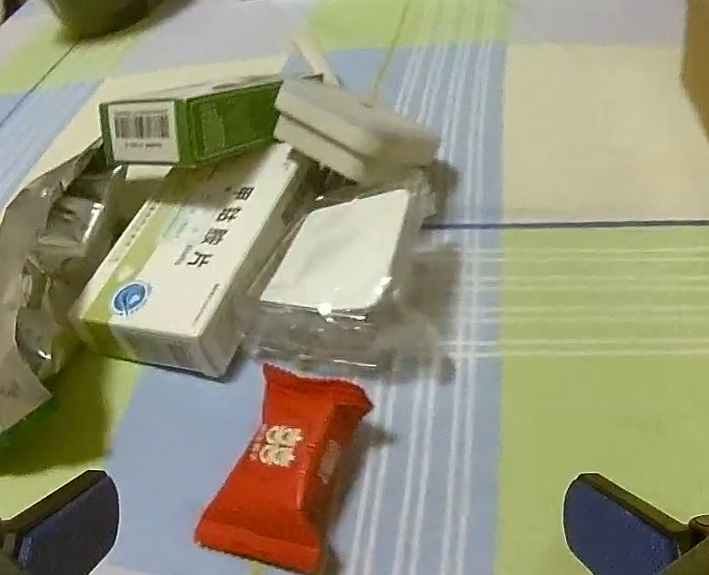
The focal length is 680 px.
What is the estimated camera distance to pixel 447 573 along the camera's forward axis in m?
0.20

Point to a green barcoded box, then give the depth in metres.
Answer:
(186, 123), 0.276 metres

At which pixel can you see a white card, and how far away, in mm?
(342, 257), 260 mm

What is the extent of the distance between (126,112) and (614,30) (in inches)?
12.79

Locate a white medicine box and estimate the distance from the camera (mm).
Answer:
(195, 266), 279 mm

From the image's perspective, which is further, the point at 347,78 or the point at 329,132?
the point at 347,78

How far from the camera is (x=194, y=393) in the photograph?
265mm

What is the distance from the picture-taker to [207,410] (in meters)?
0.26

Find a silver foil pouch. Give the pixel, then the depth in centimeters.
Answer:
(11, 321), 23.2 centimeters

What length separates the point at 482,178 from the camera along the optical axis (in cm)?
33.1

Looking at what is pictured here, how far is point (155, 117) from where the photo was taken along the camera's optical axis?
282mm

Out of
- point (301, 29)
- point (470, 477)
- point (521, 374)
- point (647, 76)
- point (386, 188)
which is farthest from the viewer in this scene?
point (301, 29)

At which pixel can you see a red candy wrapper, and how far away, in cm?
(287, 468), 21.0 cm

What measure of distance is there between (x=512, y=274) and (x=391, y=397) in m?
0.08

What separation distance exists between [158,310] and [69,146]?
0.21 metres

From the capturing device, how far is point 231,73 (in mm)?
444

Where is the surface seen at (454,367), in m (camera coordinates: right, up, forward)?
(0.038, -0.030, 0.257)

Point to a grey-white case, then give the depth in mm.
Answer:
(352, 123), 281 mm

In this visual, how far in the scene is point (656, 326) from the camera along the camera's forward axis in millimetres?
254

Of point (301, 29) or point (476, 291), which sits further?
point (301, 29)

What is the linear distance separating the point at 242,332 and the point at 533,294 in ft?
0.39

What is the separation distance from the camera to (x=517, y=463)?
0.734 ft

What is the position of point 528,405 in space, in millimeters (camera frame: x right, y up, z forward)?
(63, -42, 239)
